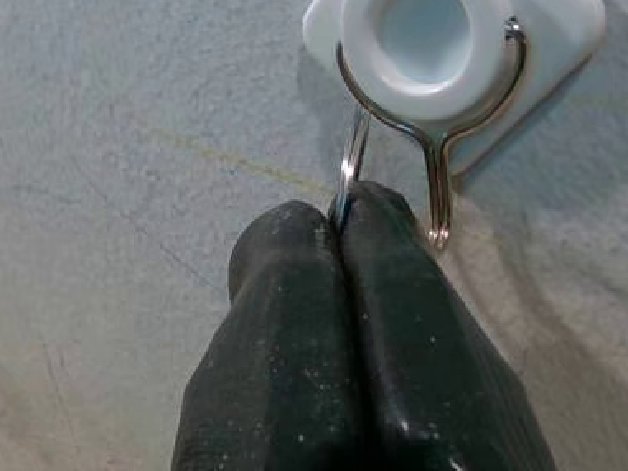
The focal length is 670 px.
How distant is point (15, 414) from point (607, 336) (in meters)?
0.28

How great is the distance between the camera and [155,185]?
0.18 metres

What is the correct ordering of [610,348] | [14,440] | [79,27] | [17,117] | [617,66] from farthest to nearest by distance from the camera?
[14,440]
[17,117]
[79,27]
[610,348]
[617,66]

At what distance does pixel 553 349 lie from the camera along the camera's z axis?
0.13 m

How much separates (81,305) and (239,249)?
0.485ft

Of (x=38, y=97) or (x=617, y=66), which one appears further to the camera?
(x=38, y=97)

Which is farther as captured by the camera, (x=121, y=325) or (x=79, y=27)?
(x=121, y=325)

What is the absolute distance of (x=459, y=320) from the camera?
7.0 cm

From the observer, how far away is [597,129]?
10.6cm

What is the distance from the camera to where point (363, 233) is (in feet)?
0.32

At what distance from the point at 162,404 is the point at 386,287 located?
171 millimetres

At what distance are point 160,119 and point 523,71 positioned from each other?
0.312ft

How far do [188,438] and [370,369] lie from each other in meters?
0.02

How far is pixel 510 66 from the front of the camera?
10.4cm

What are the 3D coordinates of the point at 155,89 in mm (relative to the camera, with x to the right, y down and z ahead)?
(-40, -37, 164)

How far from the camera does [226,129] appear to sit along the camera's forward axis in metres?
0.15

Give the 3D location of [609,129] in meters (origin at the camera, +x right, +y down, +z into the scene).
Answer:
(0.046, -0.017, 0.105)

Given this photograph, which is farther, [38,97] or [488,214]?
[38,97]

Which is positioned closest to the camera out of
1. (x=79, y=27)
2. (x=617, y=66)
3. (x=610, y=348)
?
(x=617, y=66)

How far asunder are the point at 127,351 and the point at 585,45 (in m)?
0.18

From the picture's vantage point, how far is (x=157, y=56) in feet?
0.52

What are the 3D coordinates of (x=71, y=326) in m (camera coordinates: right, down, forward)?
(-0.088, 0.033, 0.243)

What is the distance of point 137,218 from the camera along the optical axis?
191 mm
